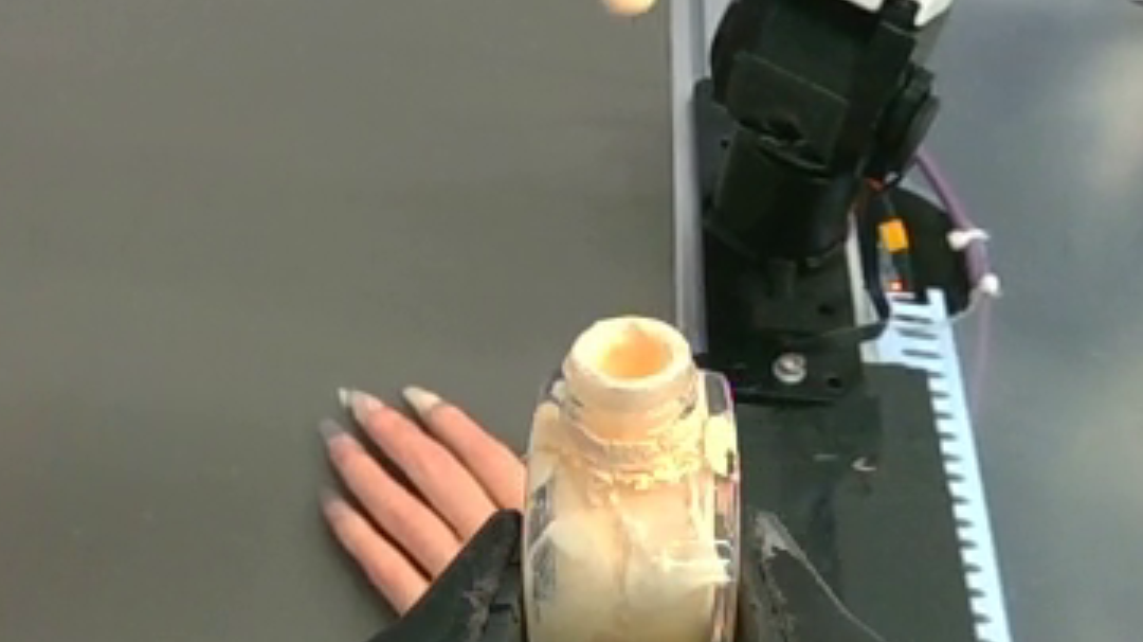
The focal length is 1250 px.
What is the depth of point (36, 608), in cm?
41.5
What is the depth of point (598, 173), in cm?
59.3
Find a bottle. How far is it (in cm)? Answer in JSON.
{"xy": [633, 427], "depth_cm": 11.4}
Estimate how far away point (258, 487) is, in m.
0.458
